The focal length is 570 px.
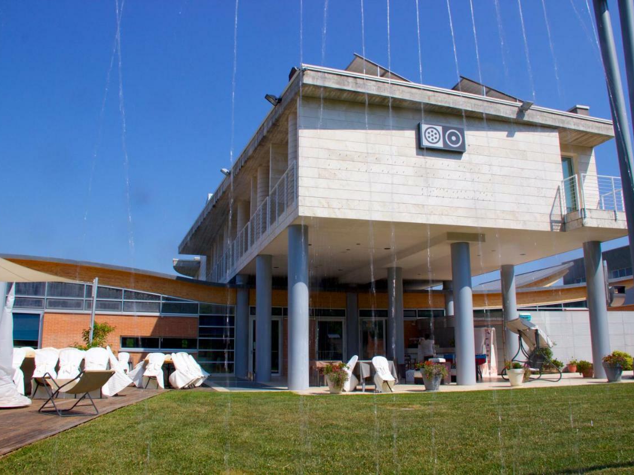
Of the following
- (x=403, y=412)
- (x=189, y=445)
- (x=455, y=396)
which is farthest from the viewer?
(x=455, y=396)

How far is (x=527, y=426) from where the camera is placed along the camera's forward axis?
7758 millimetres

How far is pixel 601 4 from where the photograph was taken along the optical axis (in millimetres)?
4787

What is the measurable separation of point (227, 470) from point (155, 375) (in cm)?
1132

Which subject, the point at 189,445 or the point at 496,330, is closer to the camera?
the point at 189,445

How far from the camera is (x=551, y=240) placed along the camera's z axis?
2000 cm

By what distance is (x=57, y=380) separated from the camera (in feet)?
32.5

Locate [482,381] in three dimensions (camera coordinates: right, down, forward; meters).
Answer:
(5.84, 5.10, 20.26)

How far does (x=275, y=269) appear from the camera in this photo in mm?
25468

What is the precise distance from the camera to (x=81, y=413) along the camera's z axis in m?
9.11

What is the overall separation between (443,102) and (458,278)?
225 inches

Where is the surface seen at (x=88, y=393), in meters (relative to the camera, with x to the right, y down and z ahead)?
(-3.62, 2.47, 8.97)

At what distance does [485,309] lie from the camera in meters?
31.8

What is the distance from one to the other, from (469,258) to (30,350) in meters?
13.3

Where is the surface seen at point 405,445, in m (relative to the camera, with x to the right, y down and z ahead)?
(0.99, 2.32, 6.39)

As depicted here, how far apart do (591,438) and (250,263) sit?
17424 mm

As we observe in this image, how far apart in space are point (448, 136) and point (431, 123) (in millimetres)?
647

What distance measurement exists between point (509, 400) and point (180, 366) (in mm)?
9172

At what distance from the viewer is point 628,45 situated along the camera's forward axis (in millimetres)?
4535

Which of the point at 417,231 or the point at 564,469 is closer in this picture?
the point at 564,469

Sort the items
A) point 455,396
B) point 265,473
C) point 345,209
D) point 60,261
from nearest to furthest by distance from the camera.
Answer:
point 265,473 < point 455,396 < point 345,209 < point 60,261

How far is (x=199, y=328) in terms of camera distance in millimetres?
24652
